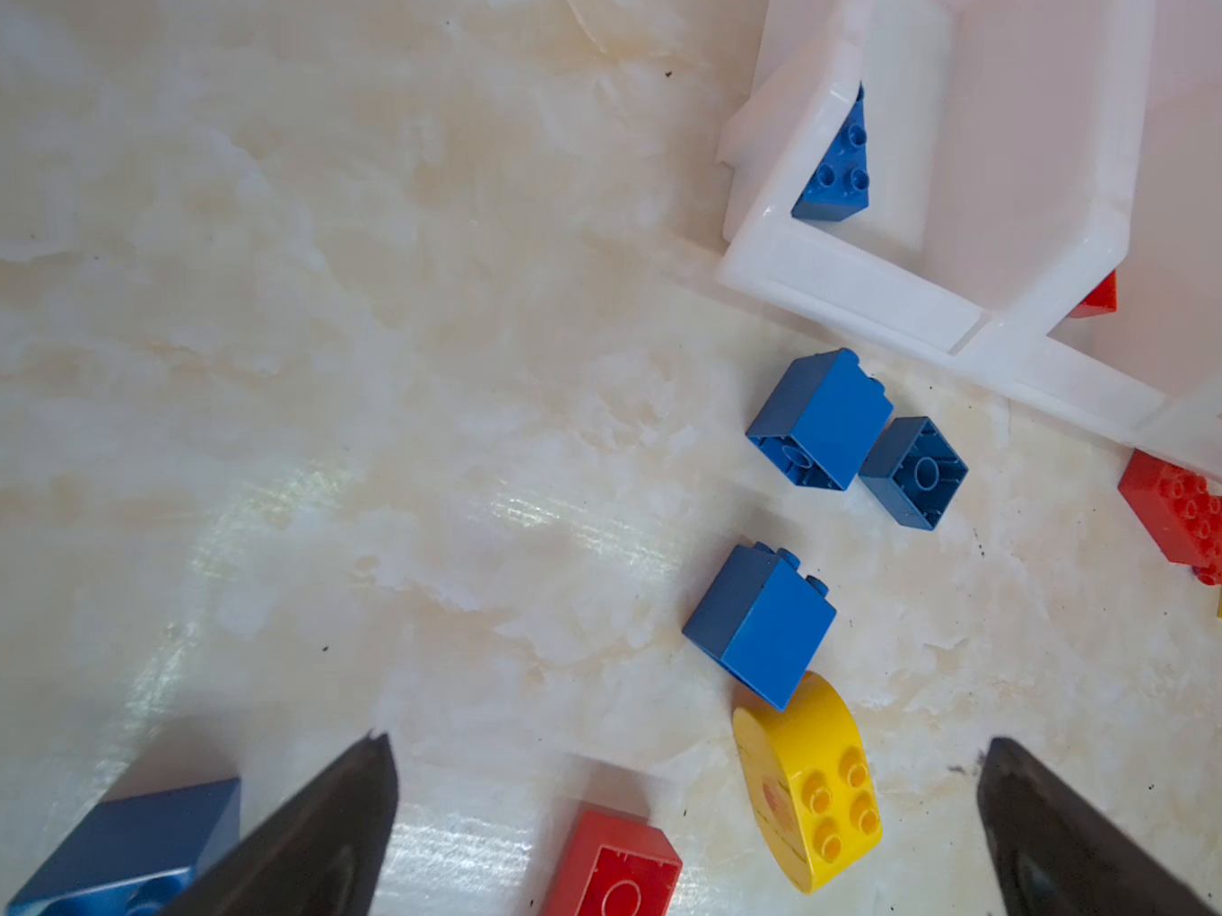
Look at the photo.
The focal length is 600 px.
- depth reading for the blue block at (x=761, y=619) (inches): 7.9
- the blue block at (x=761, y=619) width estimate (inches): 1.7
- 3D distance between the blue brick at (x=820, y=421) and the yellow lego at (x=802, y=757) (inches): 4.2
